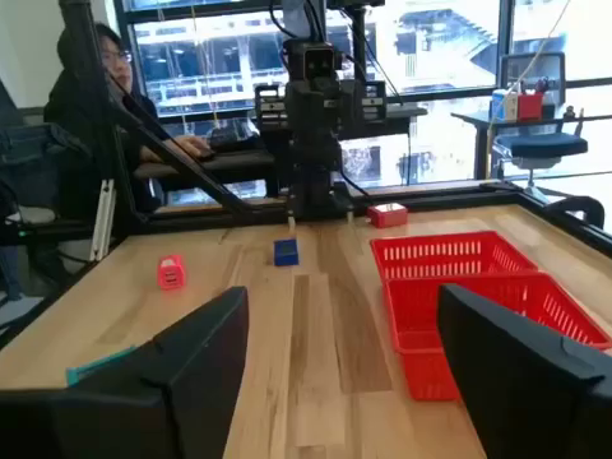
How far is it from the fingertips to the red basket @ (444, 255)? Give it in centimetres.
42.6 centimetres
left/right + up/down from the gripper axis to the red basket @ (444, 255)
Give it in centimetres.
right: 15.3 centimetres, then down: 15.3 centimetres
